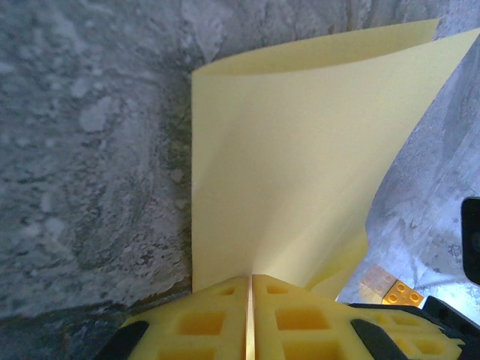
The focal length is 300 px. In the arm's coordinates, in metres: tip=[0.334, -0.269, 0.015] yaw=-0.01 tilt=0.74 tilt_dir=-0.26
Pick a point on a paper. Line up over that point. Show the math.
Paper: pixel (302, 124)
Going straight down, the gripper lands at: (243, 287)
Error right in the picture: about 0.017 m
Error up in the picture: about 0.052 m
Picture right, in the arm's axes = (cos(yaw), sin(yaw)) = (cos(-0.01), sin(-0.01)) = (1.000, -0.010)
Picture up, in the arm's axes = (-sin(yaw), cos(yaw)) = (0.010, 1.000)
Move = error right * picture right + error up * picture up = 0.017 * (1.000, -0.010) + 0.052 * (0.010, 1.000) = (0.018, 0.052) m
Goal = tip + move = (0.334, -0.269) + (0.018, 0.052) = (0.352, -0.217) m
Length of the move = sqrt(0.018^2 + 0.052^2) = 0.055 m
Already lined up (within 0.02 m)? 0.055 >= 0.02, so no
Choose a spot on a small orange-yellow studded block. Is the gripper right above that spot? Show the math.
Small orange-yellow studded block: pixel (400, 294)
Going straight down, the gripper lands at: (243, 287)
Error right in the picture: about 0.229 m
Error up in the picture: about -0.221 m
Picture right, in the arm's axes = (cos(yaw), sin(yaw)) = (cos(-0.01), sin(-0.01)) = (1.000, -0.010)
Picture up, in the arm's axes = (-sin(yaw), cos(yaw)) = (0.010, 1.000)
Move = error right * picture right + error up * picture up = 0.229 * (1.000, -0.010) + (-0.221) * (0.010, 1.000) = (0.227, -0.223) m
Goal = tip + move = (0.334, -0.269) + (0.227, -0.223) = (0.561, -0.492) m
Length of the move = sqrt(0.227^2 + (-0.223)^2) = 0.318 m
Lined up (within 0.02 m)? 0.318 >= 0.02, so no
